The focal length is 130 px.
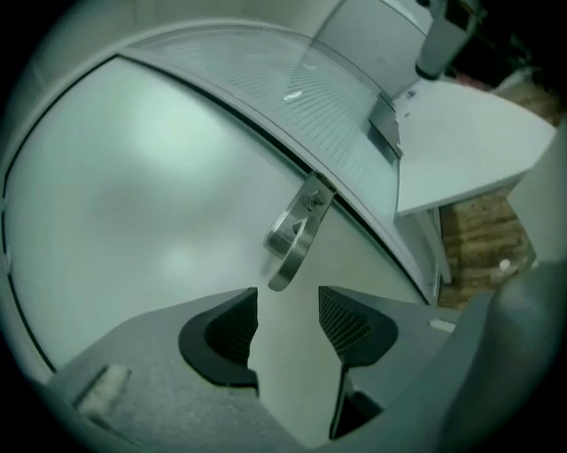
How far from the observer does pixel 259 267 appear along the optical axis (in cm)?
20.3

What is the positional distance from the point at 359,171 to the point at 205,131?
41.7cm

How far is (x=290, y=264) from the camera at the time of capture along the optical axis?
0.490 feet

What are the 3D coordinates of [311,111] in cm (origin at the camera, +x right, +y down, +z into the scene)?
(8.5, -36.1, 34.7)

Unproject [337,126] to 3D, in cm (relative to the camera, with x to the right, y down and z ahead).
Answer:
(17.9, -33.7, 38.1)

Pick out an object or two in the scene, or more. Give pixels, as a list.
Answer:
- handle [297,232]

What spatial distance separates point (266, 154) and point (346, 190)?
7.64 inches

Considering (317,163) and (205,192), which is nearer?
(205,192)

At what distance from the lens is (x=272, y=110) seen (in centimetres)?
28.1

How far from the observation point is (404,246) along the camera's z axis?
35.2cm

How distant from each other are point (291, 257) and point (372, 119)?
2.140 ft

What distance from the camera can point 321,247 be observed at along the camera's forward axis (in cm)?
25.9

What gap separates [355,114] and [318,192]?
23.48 inches

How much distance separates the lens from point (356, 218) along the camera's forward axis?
0.310 meters

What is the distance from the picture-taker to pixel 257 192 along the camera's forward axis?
0.229 meters

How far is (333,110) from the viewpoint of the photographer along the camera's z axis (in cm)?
40.8

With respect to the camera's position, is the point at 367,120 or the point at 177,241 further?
the point at 367,120
